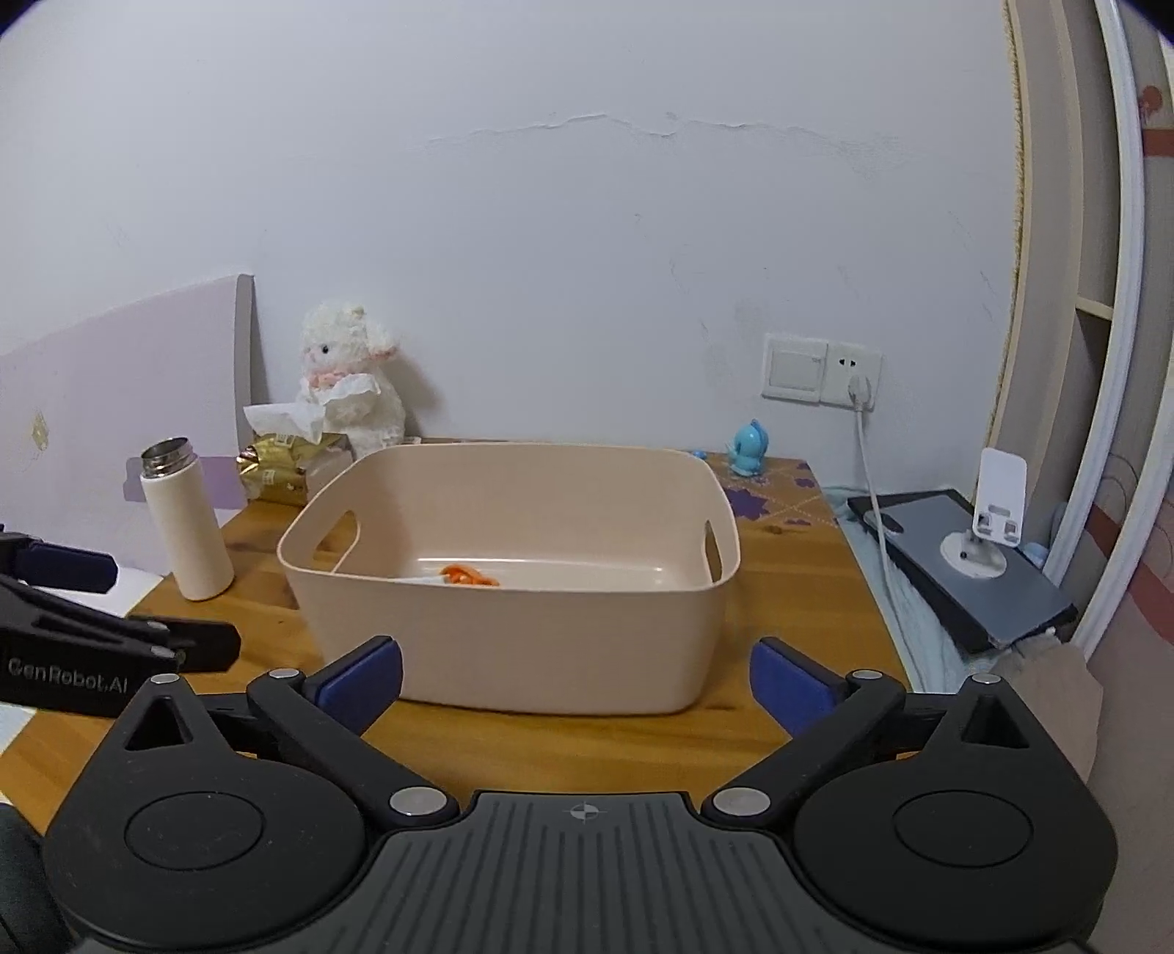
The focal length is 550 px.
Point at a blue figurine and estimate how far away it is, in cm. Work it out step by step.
Pixel: (749, 448)
Endpoints: (742, 476), (753, 420)
Apparent size = √((753 − 742)² + (476 − 420)²) = 57 px
Actual size ≈ 7.5 cm
Depth = focal length × actual size ÷ apparent size = 550 × 7.5 ÷ 57 = 72.4 cm
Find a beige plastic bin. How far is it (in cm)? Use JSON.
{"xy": [514, 632], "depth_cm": 30.6}
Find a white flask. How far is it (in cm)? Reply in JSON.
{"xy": [184, 522], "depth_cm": 41.6}
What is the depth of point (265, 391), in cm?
81.8
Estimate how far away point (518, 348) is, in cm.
74.5
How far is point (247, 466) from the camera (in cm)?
62.9
